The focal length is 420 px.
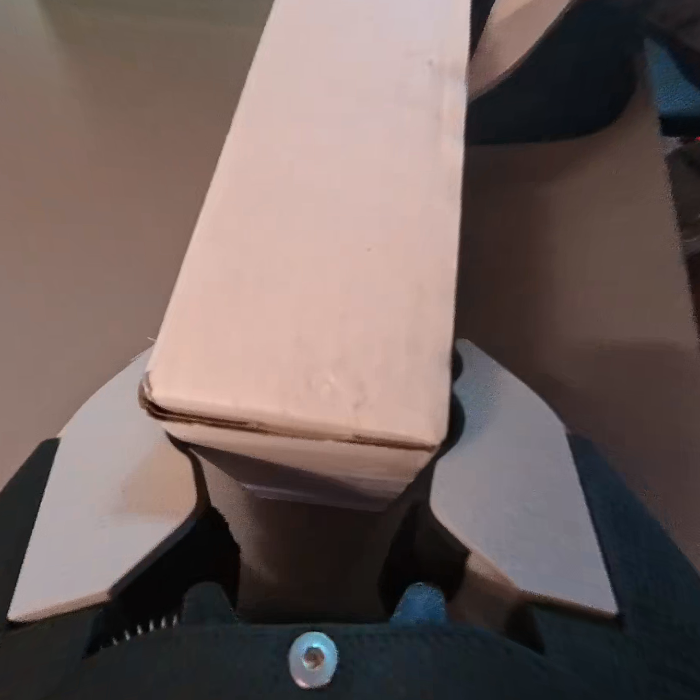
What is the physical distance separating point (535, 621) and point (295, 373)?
49 millimetres

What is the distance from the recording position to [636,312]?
0.199 meters

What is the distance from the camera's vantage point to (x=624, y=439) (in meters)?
0.174

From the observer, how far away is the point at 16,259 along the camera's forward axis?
20.9cm

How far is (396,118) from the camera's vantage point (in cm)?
9.6

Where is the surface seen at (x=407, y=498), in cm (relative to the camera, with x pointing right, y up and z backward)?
(2.1, -5.8, -16.2)

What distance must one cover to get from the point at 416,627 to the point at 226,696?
23 millimetres

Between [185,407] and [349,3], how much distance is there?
11.2 centimetres

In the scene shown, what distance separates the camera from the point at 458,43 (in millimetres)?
108

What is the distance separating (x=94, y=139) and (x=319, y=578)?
0.895 ft

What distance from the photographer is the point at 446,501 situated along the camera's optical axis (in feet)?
0.241

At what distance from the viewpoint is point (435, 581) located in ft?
0.240

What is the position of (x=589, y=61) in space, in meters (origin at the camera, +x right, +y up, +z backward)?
(0.125, 0.152, -0.243)

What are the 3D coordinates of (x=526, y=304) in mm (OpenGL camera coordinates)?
(79, 20, -201)

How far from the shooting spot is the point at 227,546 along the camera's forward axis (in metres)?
0.152

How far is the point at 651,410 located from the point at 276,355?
17.4 cm

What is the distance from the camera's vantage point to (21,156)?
0.242 m

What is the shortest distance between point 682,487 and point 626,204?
0.139m
